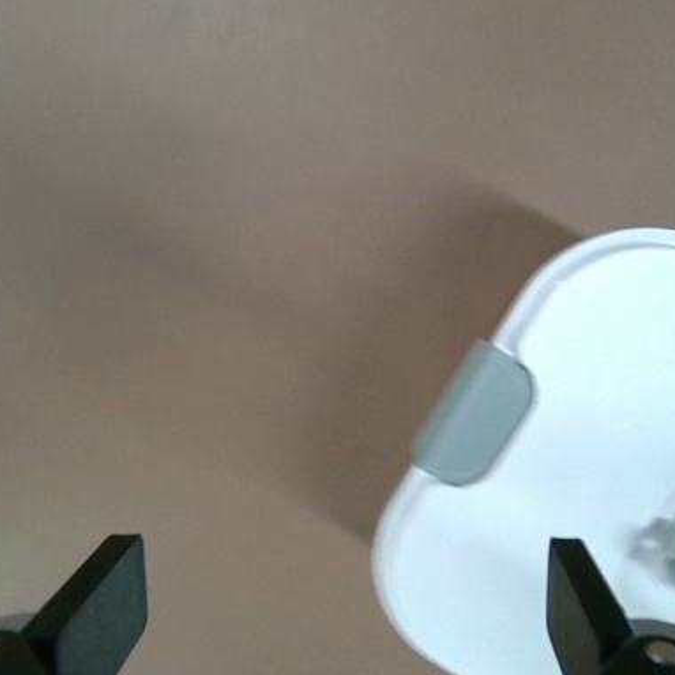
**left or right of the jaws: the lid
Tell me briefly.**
Right, as far as I can tell.

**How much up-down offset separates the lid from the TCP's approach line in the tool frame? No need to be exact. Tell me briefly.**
Offset is 1 cm up.

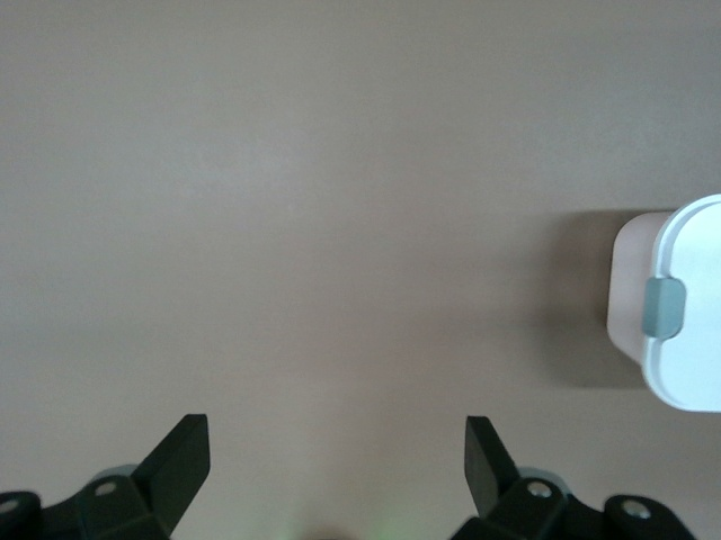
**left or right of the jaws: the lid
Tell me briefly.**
Right, as far as I can tell.

